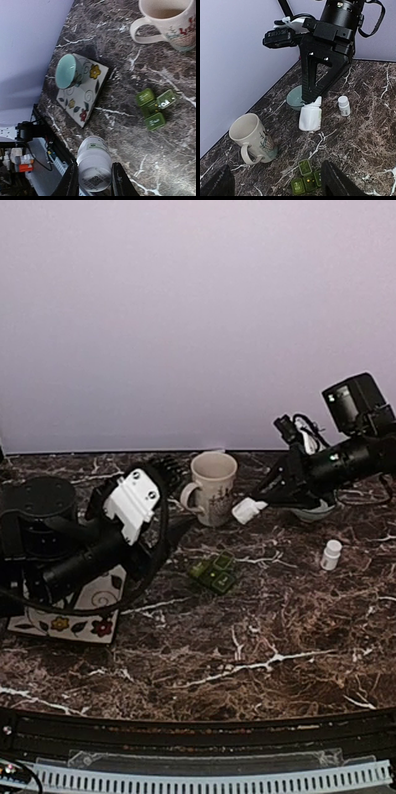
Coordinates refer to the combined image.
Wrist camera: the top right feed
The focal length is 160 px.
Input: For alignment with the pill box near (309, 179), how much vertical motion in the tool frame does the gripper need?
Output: 25.4 centimetres down
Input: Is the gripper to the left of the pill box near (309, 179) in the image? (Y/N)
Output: Y
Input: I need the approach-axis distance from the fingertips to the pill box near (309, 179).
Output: Around 15.4 centimetres
